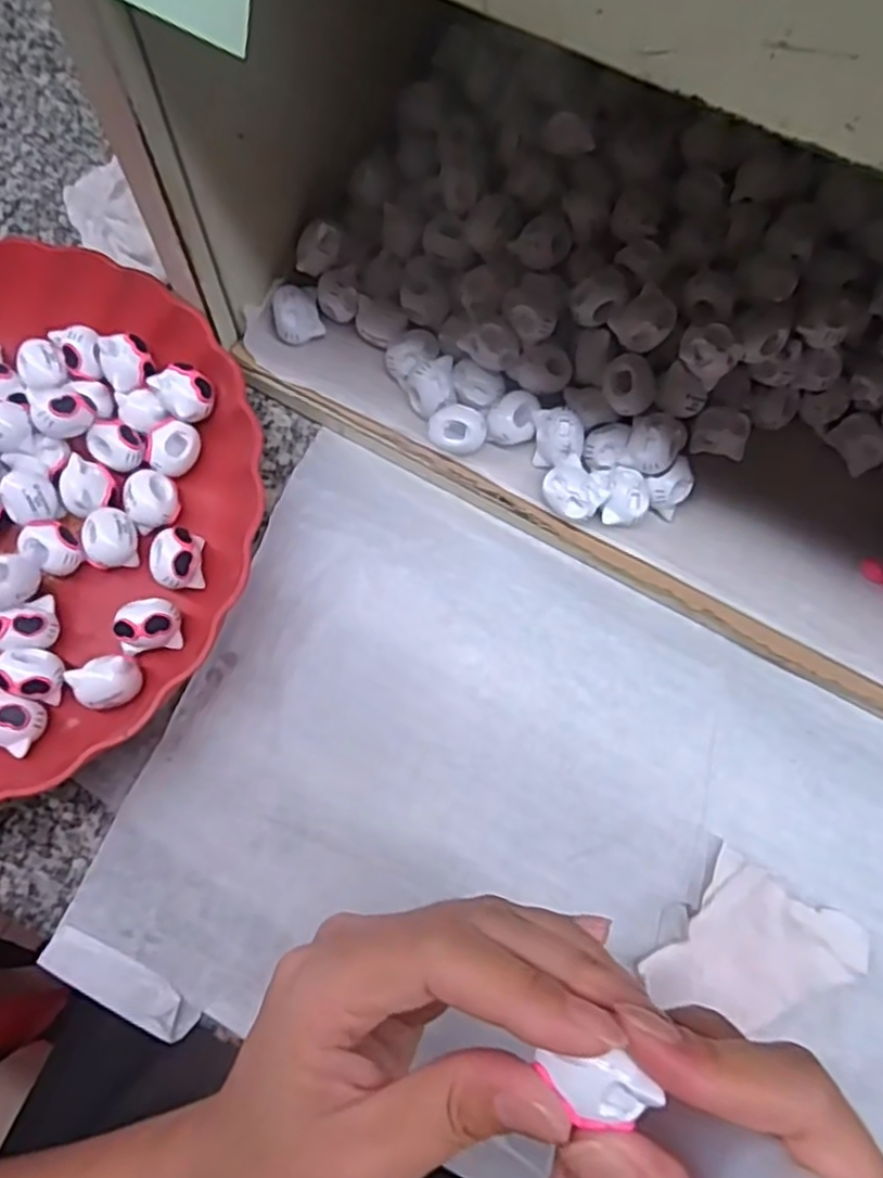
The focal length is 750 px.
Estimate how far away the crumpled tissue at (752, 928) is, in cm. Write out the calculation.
Edges: (709, 882), (866, 972)
Actual span ≈ 6.8 cm
Apparent span = √((866 − 709)² + (972 − 882)²) = 181 px
Depth = focal length × actual span / apparent span = 750 × 6.8 / 181 = 28.2 cm
